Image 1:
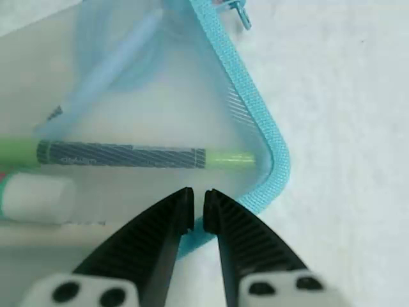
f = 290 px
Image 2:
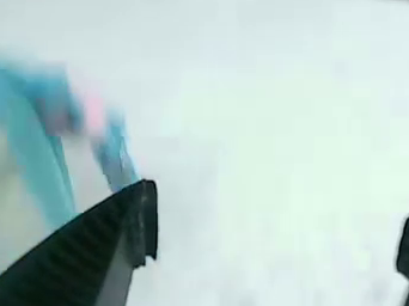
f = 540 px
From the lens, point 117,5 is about 18.3 inches away.
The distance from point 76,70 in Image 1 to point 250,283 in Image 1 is 6.0 inches.
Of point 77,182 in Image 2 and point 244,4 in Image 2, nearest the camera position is point 77,182 in Image 2.
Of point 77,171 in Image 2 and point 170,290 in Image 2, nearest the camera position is point 170,290 in Image 2.
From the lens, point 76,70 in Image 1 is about 6.6 inches away.
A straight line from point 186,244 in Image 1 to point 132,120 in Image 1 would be 3.0 inches long.
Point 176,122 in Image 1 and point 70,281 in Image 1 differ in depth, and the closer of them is point 70,281 in Image 1.
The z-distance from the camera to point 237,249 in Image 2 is 12.7 inches.
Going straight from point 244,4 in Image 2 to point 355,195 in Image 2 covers 7.8 inches.
